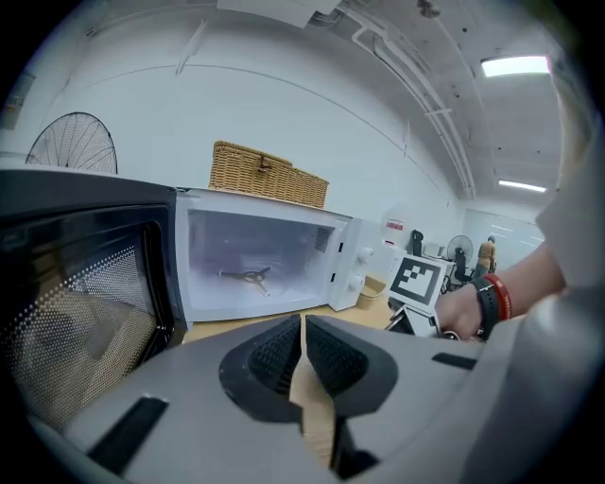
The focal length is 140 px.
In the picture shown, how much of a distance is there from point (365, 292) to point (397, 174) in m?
1.932

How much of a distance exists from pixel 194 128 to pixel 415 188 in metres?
2.883

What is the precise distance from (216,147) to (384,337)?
358 mm

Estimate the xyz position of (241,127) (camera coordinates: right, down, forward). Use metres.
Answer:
(-0.459, -0.886, 0.851)

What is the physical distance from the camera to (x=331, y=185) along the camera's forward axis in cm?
128.0

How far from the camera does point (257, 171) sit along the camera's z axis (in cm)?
27.3

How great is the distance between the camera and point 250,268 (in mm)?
441

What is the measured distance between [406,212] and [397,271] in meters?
2.346

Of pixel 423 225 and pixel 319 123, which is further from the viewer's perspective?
pixel 423 225

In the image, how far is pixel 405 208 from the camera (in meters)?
1.829

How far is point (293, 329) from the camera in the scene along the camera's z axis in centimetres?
9.1

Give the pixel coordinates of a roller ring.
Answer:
(249, 277)

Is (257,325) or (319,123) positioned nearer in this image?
(257,325)

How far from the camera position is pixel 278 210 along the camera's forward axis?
9.36 inches

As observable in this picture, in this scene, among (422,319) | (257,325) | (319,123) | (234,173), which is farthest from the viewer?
(319,123)

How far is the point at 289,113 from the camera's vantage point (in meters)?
0.961

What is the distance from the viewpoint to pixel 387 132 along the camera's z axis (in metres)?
1.423

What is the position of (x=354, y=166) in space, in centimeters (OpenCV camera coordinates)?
(53.4, -80.9, 133.4)
